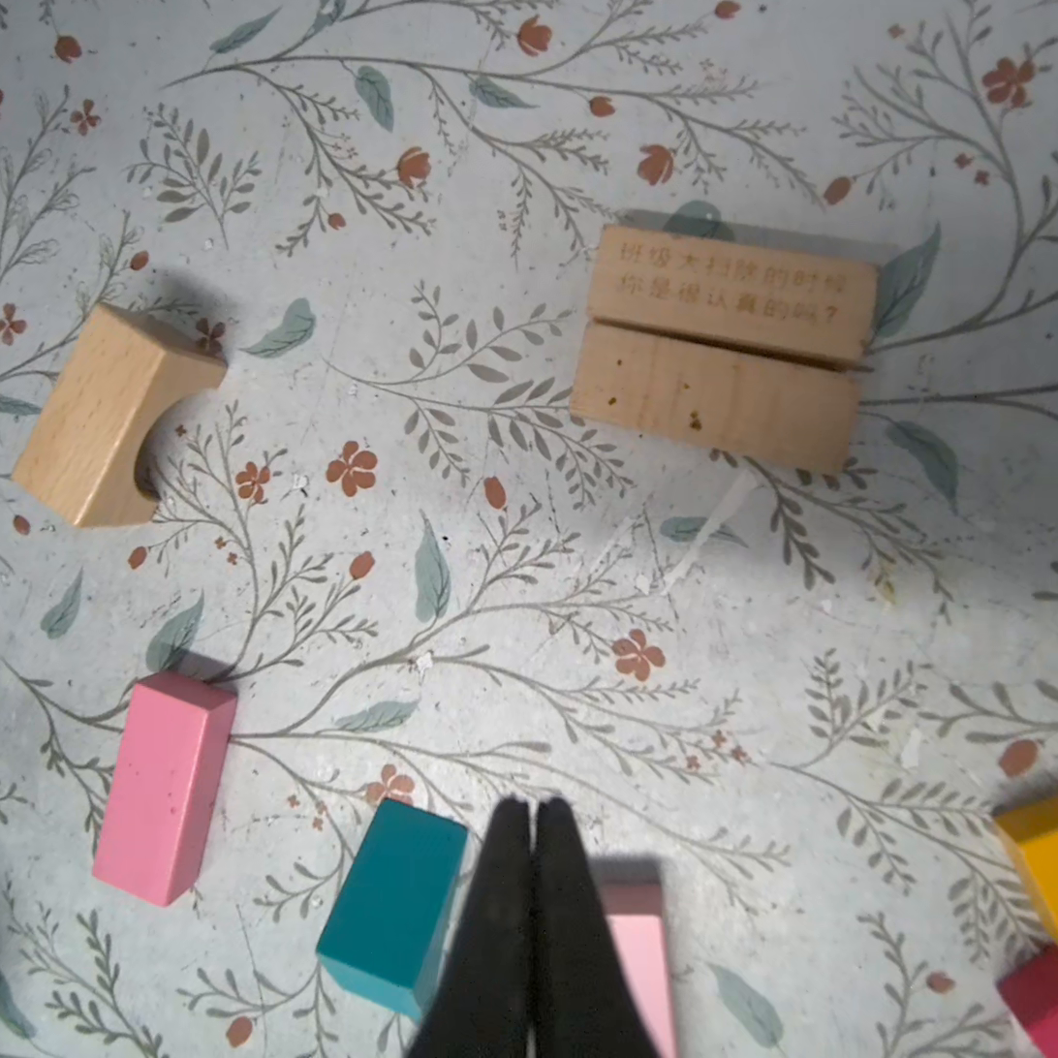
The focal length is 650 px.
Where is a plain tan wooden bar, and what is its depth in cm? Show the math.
Pixel: (715, 397)
Edge pixels: (578, 370), (853, 427)
Size in pixels = sqrt((853 - 578)**2 + (427 - 370)**2) = 281 px
True size ~ 7.5 cm
Depth = focal length * true size / size in pixels = 650 * 7.5 / 281 = 17.3 cm
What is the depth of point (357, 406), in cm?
21.2
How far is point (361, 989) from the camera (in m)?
0.19
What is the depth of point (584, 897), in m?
0.07
